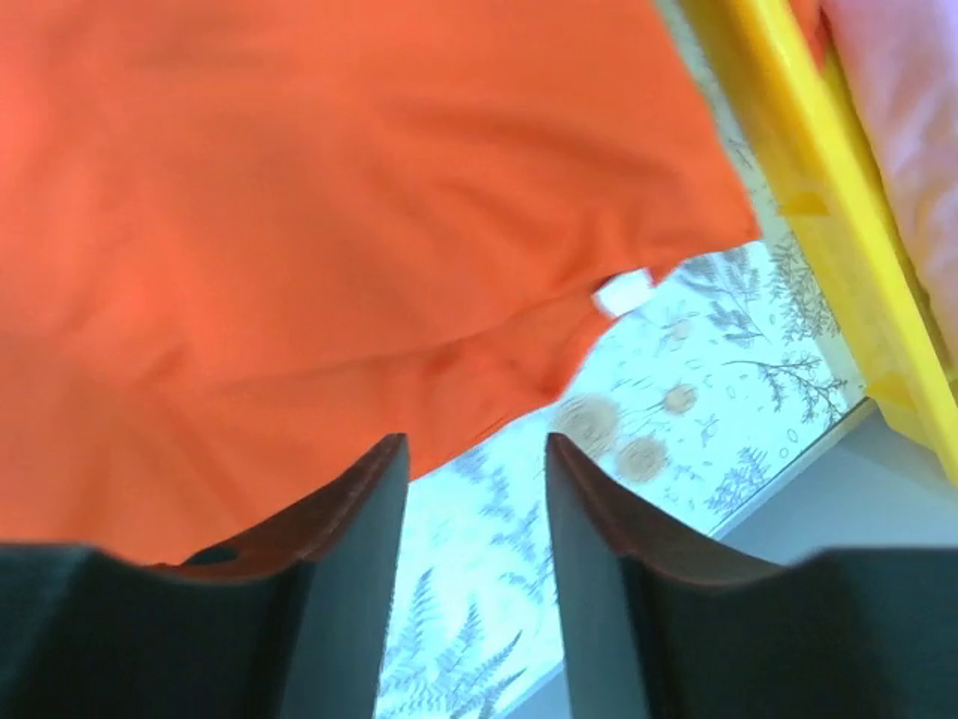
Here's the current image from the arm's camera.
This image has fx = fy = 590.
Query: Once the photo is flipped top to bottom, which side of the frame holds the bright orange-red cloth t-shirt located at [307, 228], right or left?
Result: left
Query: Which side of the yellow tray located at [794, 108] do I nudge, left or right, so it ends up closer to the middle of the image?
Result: right
